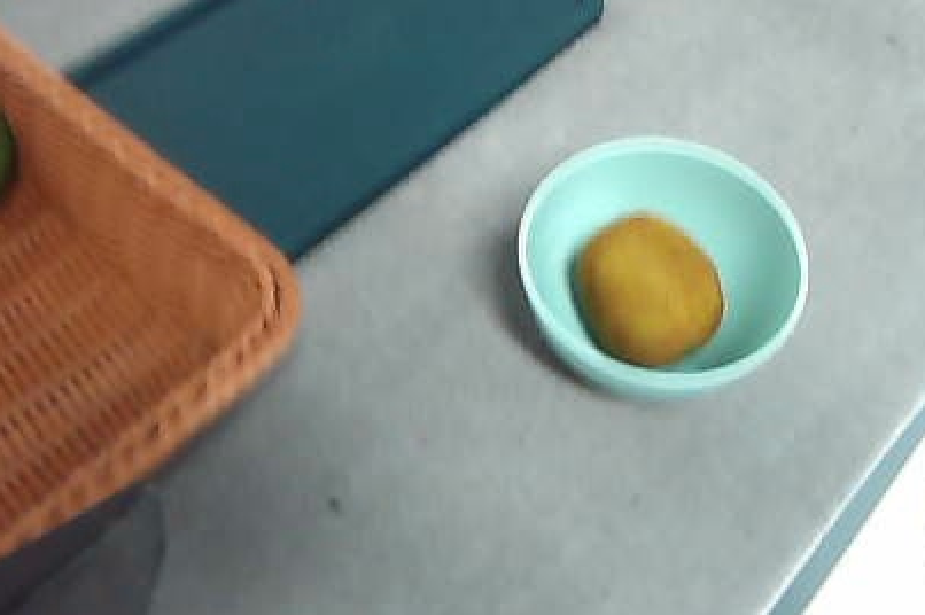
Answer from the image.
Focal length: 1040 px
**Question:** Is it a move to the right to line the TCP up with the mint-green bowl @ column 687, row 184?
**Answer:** yep

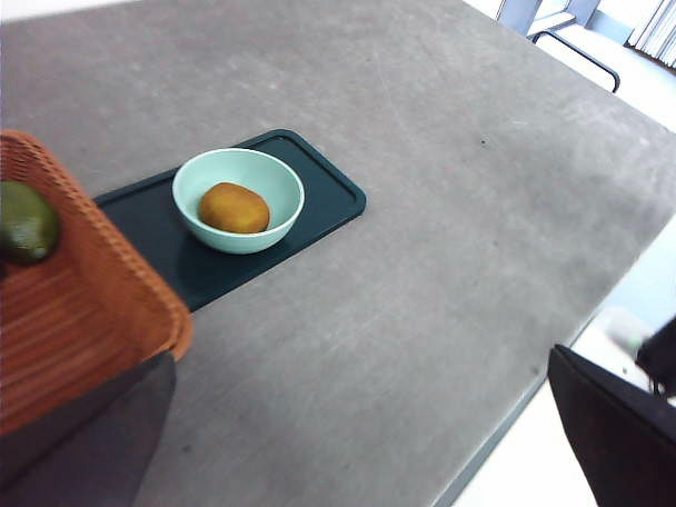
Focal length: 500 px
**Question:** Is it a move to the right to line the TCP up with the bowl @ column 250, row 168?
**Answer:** nope

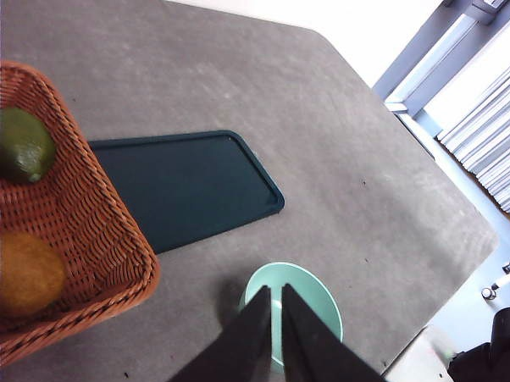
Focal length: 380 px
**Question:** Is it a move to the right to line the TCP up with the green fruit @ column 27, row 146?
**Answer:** nope

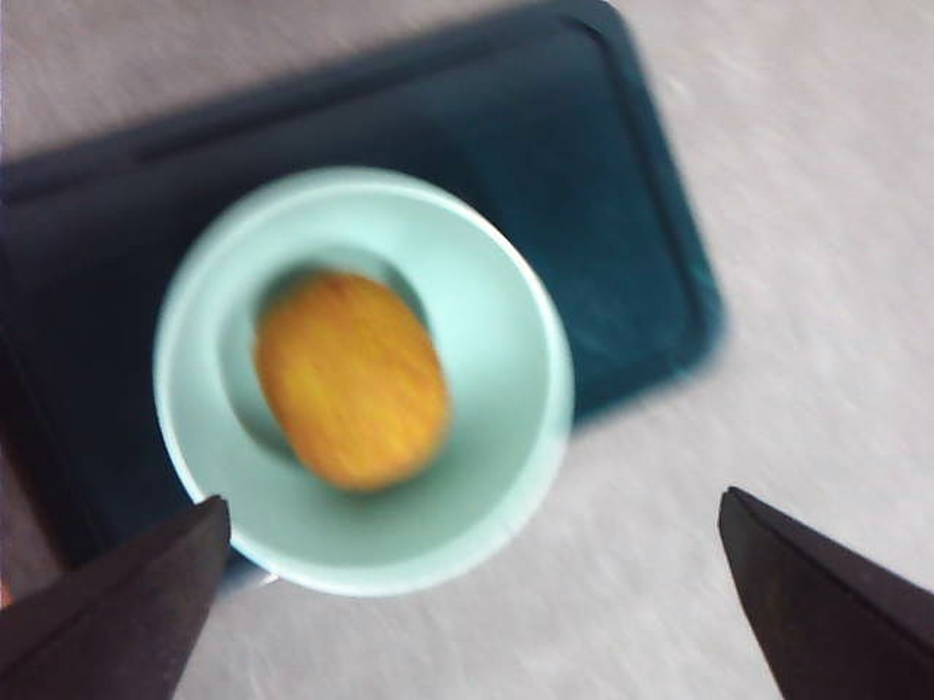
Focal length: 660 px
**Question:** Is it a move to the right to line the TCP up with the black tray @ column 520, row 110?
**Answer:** yep

